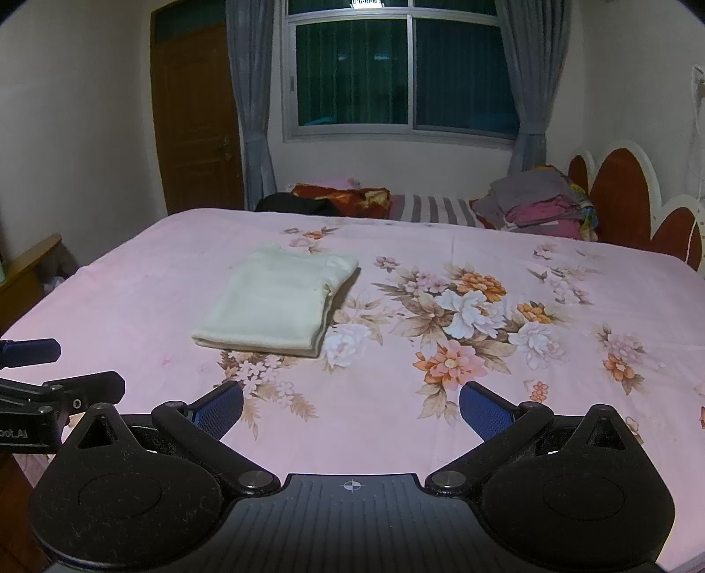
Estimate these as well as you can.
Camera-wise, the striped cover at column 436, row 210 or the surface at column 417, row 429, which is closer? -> The closer one is the surface at column 417, row 429.
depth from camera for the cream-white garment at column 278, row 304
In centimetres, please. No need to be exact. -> Somewhere near 46 centimetres.
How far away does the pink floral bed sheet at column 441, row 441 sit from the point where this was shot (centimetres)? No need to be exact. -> It's about 31 centimetres away.
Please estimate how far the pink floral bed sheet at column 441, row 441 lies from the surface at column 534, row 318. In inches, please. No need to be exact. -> I'd say 11 inches.
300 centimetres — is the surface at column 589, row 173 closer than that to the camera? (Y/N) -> Y.
